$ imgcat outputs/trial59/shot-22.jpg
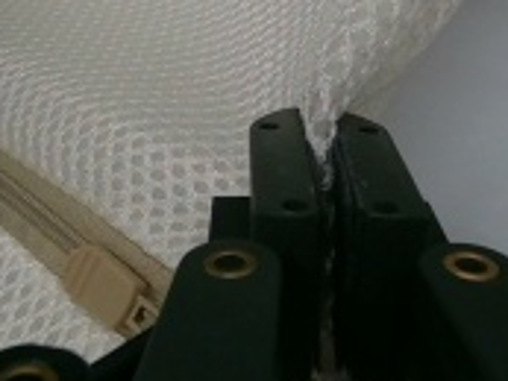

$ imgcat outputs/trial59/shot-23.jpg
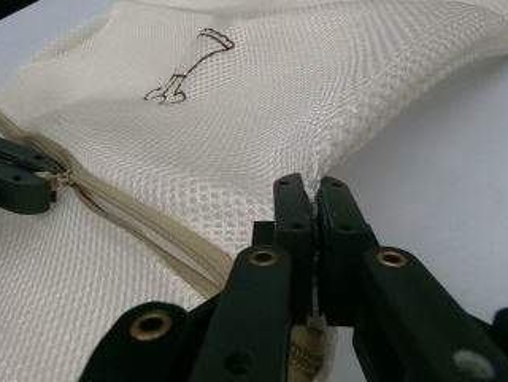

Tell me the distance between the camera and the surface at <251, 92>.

About 23 centimetres.

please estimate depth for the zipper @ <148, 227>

About 14 centimetres.

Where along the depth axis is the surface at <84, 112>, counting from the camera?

About 26 centimetres.

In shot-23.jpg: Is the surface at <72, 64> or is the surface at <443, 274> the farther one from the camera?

The surface at <72, 64>.

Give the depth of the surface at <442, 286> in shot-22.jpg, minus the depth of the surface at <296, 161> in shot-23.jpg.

-8 centimetres.

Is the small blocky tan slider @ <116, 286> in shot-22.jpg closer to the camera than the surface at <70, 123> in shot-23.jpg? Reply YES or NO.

YES.

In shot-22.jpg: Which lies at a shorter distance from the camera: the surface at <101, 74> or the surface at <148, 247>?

The surface at <148, 247>.

